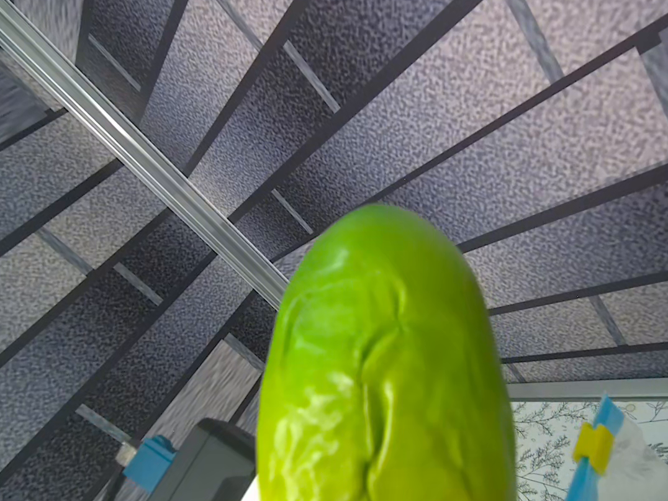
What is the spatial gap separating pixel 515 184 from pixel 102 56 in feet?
1.706

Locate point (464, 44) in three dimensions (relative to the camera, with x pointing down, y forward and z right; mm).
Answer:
(-149, 328, 104)

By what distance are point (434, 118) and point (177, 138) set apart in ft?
1.236

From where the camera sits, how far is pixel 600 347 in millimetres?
430

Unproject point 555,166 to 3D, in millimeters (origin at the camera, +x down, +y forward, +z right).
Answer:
(-67, 342, 192)

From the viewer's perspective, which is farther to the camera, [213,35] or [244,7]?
[213,35]

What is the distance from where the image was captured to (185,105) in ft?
1.822

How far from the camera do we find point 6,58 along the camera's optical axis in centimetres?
60.6

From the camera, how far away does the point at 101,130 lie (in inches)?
24.76

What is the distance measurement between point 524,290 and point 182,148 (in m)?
0.483

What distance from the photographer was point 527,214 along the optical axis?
38.3 centimetres

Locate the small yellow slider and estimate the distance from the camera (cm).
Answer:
(593, 446), 14.6 cm

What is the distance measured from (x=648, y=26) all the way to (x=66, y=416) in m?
0.670

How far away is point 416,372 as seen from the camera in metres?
0.059

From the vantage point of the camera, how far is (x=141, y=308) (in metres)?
0.607

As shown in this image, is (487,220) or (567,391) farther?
(567,391)

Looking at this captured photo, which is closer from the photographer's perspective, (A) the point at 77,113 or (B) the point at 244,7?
(B) the point at 244,7

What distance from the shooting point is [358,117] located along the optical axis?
424 millimetres
